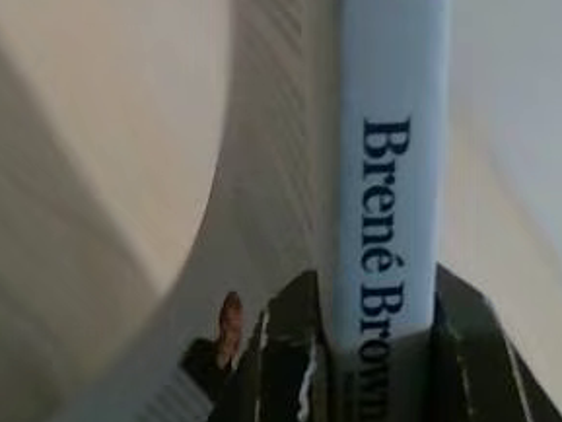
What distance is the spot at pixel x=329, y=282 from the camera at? 8.1cm
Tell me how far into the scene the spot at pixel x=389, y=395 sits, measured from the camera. 8.5cm
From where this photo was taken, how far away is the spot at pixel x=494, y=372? 7.7cm
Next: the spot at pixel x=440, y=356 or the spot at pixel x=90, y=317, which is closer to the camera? the spot at pixel x=440, y=356
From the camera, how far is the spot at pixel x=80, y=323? 22.5cm
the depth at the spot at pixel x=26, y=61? 25.0cm
